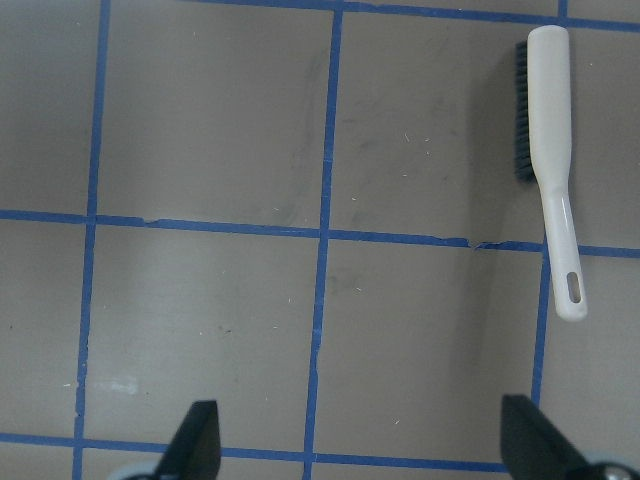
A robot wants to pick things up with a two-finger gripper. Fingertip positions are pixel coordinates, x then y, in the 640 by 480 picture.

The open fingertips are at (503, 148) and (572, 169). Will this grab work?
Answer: Yes

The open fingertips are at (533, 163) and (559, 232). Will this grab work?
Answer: No

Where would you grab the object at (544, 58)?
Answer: [[512, 172], [570, 172]]

